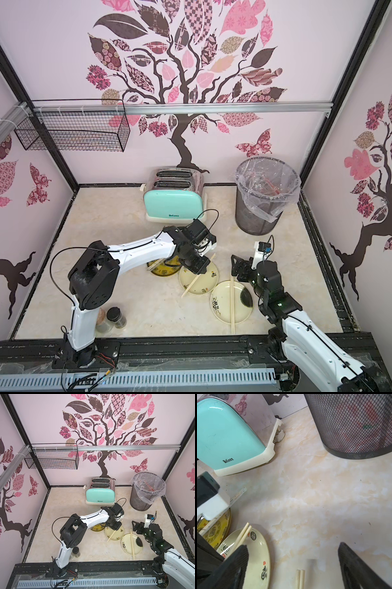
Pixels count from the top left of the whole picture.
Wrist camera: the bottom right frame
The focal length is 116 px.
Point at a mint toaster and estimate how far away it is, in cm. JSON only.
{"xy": [220, 434], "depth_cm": 29.0}
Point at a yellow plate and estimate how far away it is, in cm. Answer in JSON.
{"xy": [220, 533], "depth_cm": 29.3}
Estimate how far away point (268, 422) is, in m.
0.358
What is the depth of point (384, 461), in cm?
20.7
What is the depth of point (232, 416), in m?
0.255
